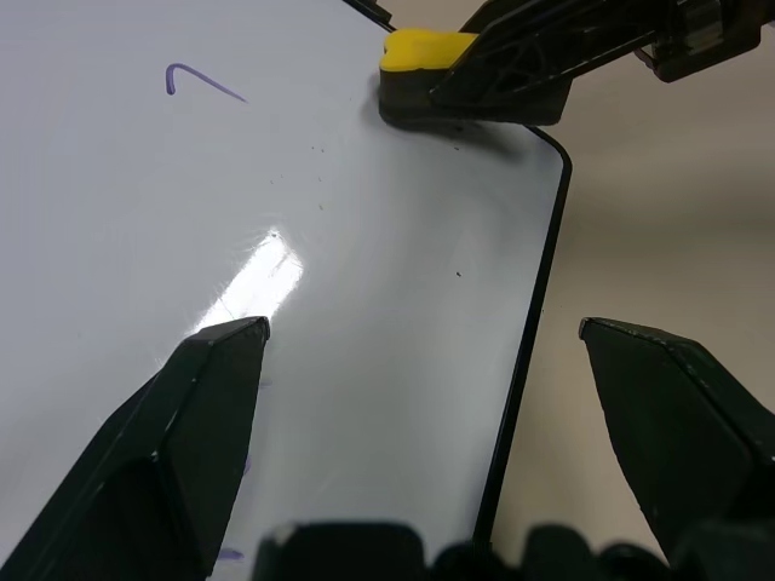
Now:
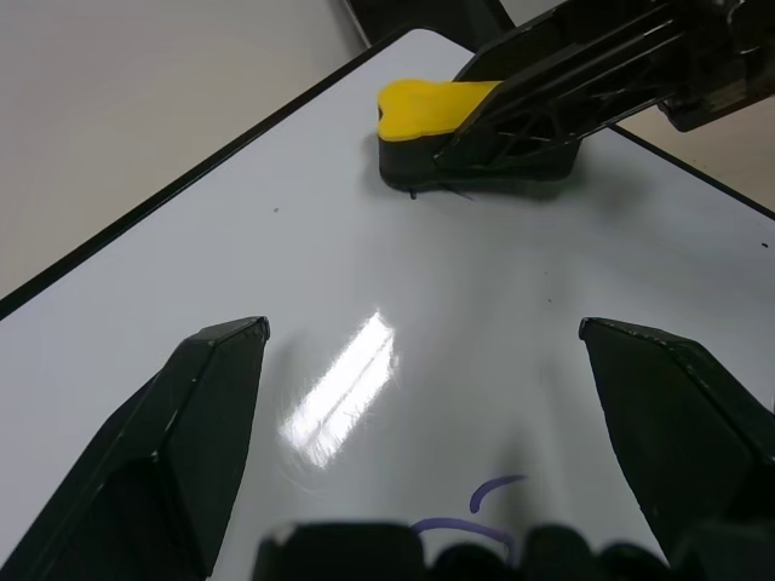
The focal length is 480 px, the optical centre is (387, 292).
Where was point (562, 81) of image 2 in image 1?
moved
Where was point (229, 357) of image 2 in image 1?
on the gripper
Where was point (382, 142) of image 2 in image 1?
moved
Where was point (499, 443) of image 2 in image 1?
hidden
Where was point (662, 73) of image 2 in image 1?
moved
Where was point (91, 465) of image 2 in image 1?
on the gripper
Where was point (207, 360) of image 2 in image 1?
on the gripper
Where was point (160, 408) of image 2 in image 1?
on the gripper
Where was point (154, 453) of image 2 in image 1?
on the gripper
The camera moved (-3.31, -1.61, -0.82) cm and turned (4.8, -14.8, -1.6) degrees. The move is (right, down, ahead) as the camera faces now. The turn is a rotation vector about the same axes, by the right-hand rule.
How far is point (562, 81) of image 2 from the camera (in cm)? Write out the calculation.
Same point in image 1: it moved, so can't triangulate
Depth by eye ≈ 12.5 cm
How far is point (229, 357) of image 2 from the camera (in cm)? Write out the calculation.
Same point in image 1: it moves with the camera, so can't triangulate
Depth by eye ≈ 8.1 cm
